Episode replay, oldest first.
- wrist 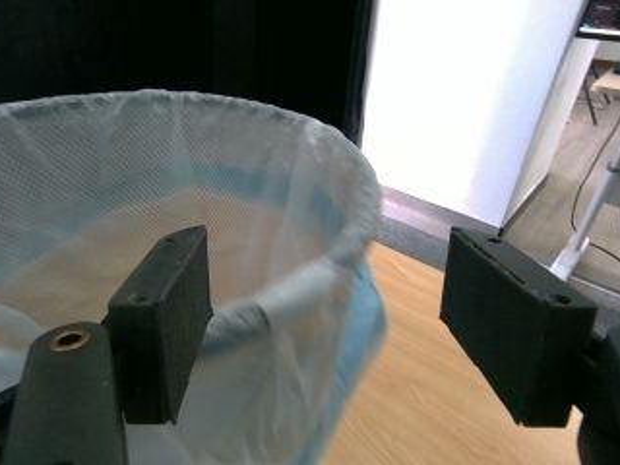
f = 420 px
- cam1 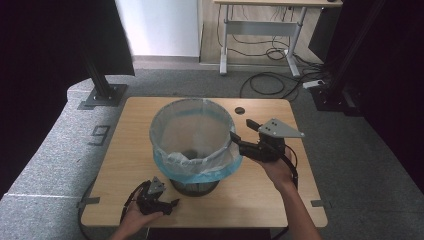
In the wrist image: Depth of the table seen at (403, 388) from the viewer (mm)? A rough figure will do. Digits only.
423
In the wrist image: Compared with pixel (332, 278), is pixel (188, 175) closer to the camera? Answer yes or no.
No.
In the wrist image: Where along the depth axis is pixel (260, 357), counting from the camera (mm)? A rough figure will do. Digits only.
119
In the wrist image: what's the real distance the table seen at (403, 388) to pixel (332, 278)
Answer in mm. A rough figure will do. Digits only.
334
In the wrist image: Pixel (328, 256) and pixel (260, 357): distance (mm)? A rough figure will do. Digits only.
39
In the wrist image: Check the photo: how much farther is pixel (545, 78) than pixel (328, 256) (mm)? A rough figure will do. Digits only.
1376
